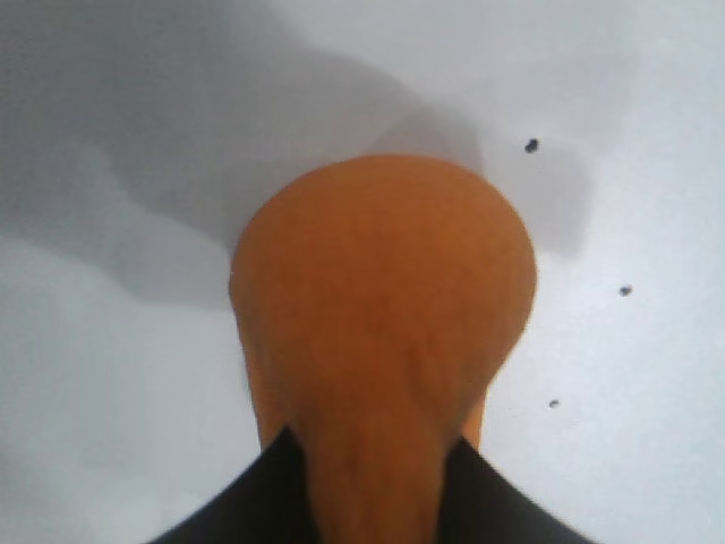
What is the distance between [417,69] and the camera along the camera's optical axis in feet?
0.41

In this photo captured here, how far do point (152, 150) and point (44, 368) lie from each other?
68 mm

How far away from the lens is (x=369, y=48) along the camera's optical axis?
4.89 inches

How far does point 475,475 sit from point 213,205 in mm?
88

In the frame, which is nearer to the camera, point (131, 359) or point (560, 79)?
point (560, 79)

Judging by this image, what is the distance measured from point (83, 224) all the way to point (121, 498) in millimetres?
82

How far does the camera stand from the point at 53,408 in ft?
0.52

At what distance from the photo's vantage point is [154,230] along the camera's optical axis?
0.14m

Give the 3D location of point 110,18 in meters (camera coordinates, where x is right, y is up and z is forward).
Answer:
(-0.054, 0.051, 0.124)

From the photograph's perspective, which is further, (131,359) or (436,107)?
(131,359)

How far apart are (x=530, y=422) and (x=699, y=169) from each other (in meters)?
0.07

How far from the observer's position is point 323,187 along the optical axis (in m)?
0.13

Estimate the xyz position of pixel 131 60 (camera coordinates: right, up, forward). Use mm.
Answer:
(-51, 43, 127)

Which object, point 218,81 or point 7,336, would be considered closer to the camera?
point 218,81

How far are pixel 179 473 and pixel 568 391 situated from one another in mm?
109

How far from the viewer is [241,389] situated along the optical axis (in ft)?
0.51

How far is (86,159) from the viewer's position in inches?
5.32

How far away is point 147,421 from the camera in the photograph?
0.522 feet

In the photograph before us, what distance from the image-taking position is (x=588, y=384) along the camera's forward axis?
0.494 ft

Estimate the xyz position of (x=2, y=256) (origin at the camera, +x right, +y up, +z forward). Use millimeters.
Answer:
(-89, 1, 144)

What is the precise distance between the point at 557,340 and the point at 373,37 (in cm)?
8.5
